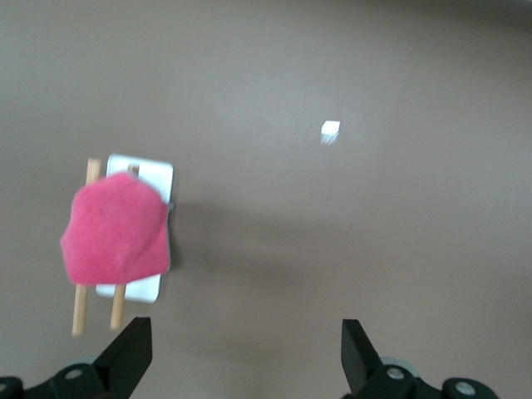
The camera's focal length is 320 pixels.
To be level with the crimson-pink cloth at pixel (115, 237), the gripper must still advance 0.255 meters.
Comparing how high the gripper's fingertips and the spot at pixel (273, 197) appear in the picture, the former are lower.
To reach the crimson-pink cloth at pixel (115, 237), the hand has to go left.
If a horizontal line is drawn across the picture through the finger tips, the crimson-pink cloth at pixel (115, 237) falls above it.
